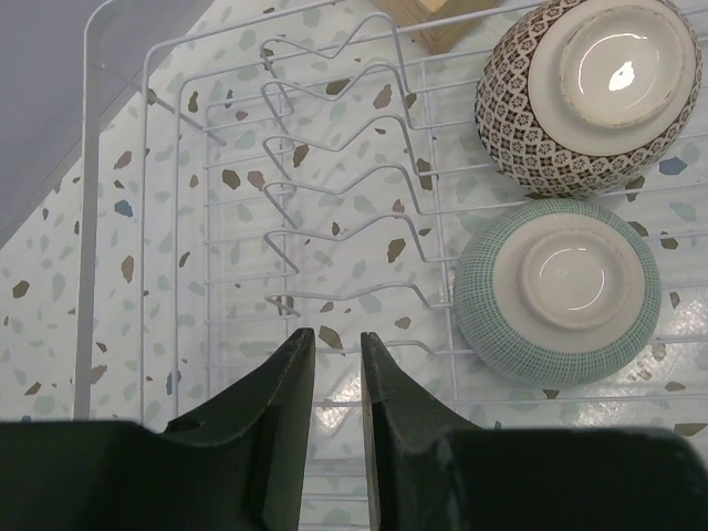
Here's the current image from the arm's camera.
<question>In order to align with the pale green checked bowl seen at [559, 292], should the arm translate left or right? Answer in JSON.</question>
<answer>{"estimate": "right"}</answer>
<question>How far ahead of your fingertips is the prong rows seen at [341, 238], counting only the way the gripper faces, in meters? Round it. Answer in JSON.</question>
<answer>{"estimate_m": 0.15}</answer>
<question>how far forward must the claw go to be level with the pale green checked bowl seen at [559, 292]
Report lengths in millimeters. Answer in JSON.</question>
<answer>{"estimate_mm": 46}</answer>
